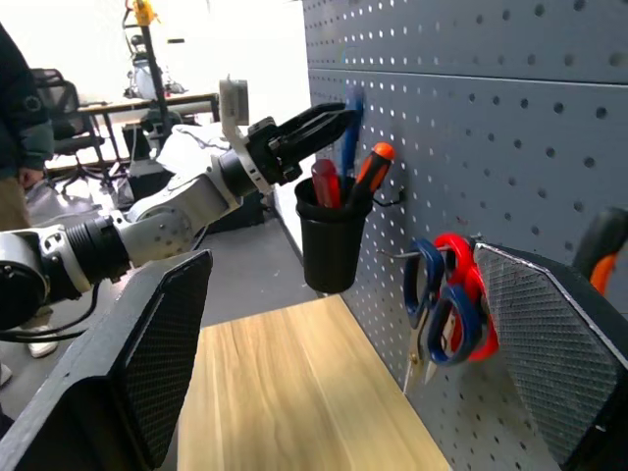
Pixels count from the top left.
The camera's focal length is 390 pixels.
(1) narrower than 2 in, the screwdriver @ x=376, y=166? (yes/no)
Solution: Yes.
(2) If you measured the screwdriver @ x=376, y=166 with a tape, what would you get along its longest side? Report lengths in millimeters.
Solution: 64 mm.
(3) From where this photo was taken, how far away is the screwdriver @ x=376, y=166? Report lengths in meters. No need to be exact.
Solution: 0.37 m.
